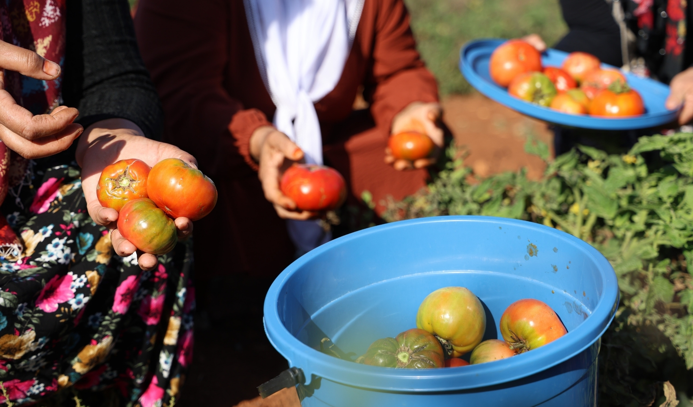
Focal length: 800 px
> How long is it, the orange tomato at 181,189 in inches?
Roughly 3.1 in
